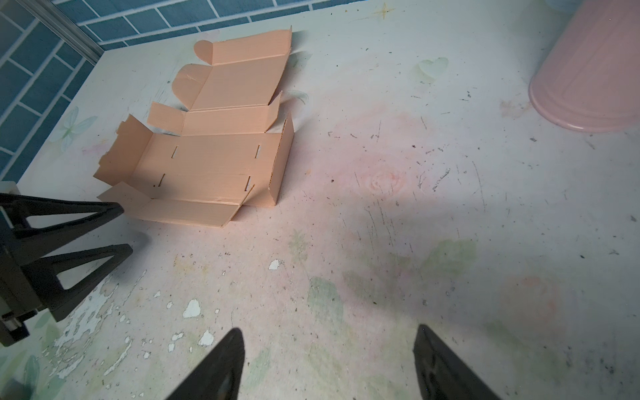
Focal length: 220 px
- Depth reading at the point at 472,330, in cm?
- 17.9 centimetres
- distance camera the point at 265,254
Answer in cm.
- 24.6 centimetres
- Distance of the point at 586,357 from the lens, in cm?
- 15.7 centimetres
